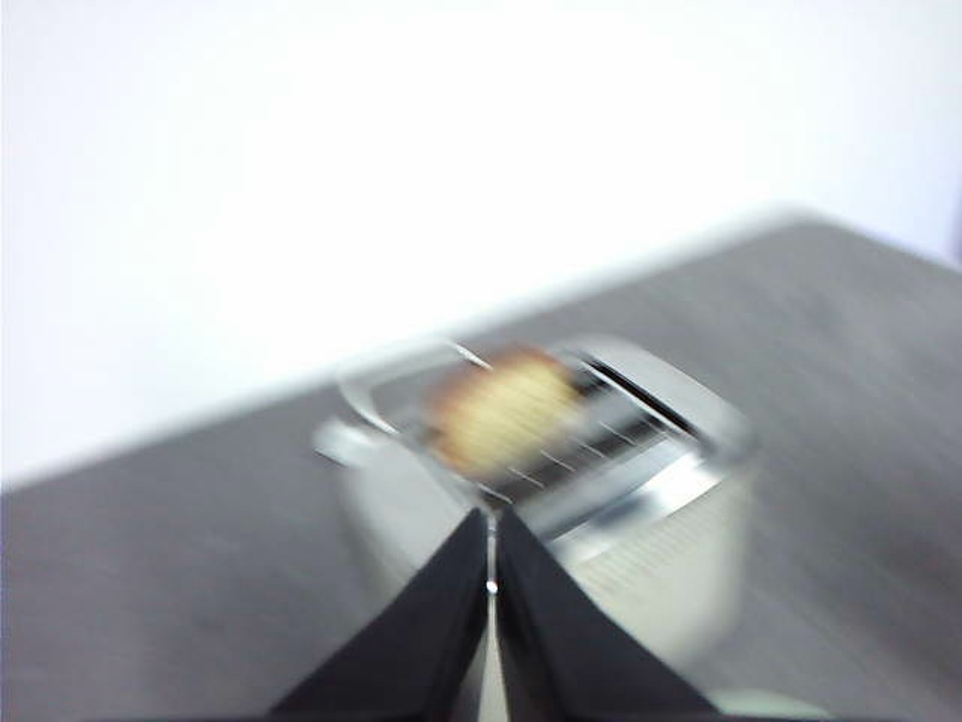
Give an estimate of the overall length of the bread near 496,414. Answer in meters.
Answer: 0.103 m
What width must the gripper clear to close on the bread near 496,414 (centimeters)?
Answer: 6.7 cm
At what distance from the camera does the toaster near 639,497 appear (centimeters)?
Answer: 39.6 cm
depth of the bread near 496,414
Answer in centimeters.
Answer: 44.1 cm
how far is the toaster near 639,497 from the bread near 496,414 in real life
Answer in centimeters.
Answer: 10.4 cm
